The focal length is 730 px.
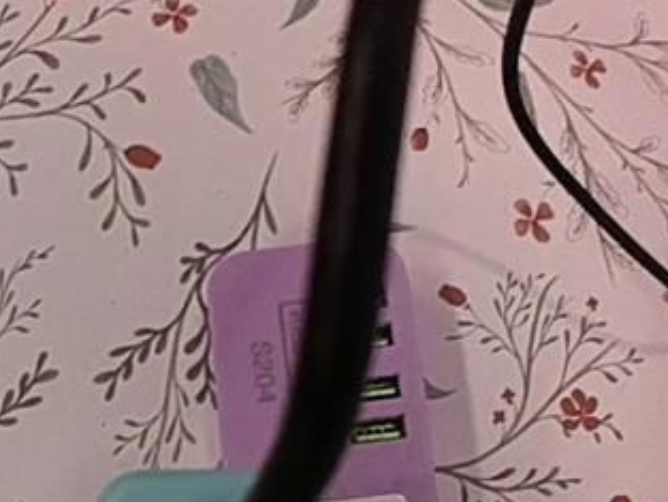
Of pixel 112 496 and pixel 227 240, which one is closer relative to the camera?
pixel 112 496

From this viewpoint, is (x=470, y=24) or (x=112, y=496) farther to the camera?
(x=470, y=24)

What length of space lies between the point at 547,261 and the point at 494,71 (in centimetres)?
6.5

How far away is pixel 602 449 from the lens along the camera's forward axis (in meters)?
0.196

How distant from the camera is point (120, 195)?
0.210 metres

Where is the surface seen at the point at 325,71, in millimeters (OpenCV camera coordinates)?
(-2, -57, 228)

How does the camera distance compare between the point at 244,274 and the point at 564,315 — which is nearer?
the point at 244,274

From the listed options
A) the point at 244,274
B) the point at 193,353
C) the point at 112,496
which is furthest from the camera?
the point at 193,353

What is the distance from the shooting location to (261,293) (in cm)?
17.2

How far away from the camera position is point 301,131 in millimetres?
221

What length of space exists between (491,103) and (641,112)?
5.5 cm

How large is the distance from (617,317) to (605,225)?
0.029m

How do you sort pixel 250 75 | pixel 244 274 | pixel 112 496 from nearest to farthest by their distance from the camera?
pixel 112 496 < pixel 244 274 < pixel 250 75

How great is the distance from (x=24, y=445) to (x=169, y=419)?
0.042m

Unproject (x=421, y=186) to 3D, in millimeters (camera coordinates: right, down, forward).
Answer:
(26, -19, 217)

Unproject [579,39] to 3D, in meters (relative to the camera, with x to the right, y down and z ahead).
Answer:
(0.088, -0.074, 0.241)

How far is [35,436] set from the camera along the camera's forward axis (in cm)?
18.5

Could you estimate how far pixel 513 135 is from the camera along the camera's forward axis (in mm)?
226

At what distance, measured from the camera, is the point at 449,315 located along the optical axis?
0.673ft

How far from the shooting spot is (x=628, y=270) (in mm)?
214

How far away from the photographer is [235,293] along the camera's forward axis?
0.172 m

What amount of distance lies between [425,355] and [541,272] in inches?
1.73

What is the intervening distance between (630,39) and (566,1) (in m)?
0.027
